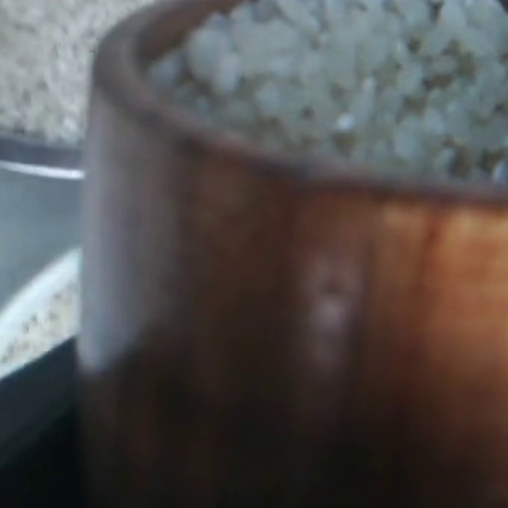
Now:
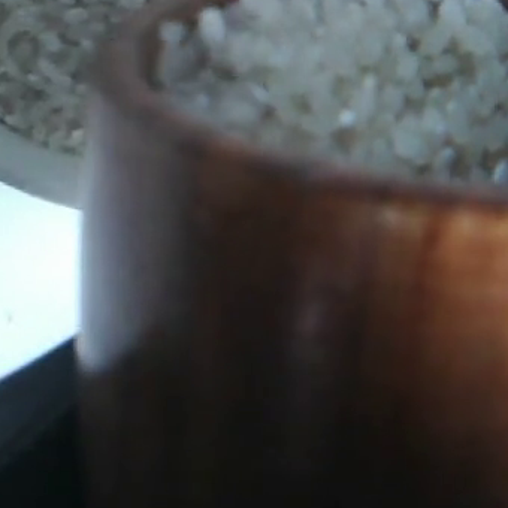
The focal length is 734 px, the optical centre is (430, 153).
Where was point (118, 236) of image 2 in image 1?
on the gripper
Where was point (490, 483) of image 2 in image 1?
moved
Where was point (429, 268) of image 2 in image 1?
moved
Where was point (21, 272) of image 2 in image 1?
out of view
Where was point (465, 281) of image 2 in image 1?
moved
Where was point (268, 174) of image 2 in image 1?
on the gripper
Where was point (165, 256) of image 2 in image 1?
on the gripper
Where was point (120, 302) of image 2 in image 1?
on the gripper
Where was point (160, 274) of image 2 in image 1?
on the gripper
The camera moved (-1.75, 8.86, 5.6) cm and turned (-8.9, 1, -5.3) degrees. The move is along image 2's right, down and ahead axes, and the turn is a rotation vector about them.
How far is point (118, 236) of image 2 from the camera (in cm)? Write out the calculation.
Same point in image 1: it moves with the camera, so can't triangulate
Estimated depth ≈ 6.4 cm
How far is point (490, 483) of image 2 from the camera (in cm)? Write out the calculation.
Same point in image 1: it moved, so can't triangulate
Estimated depth ≈ 5.7 cm
